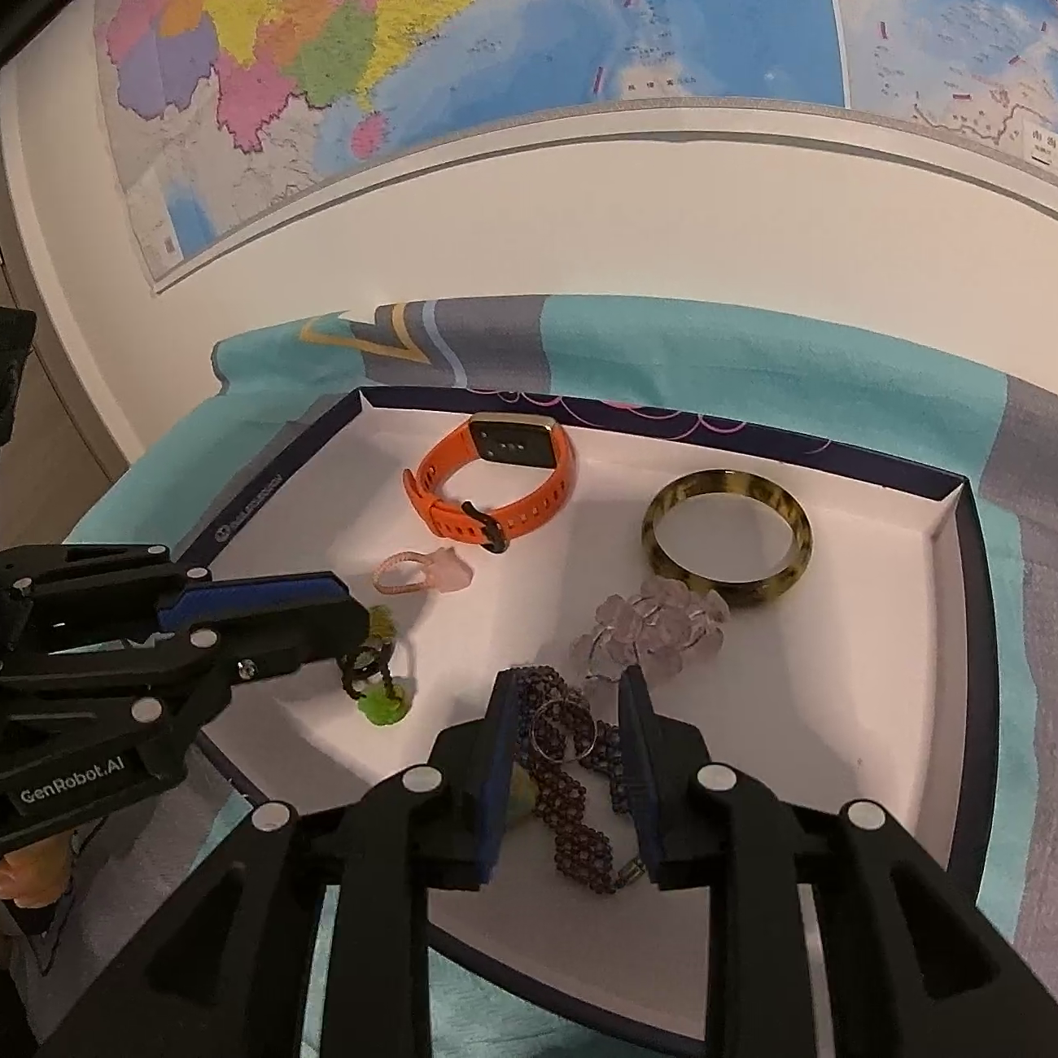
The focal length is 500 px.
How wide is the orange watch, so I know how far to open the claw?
about 6.7cm
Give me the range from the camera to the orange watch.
about 21.5cm
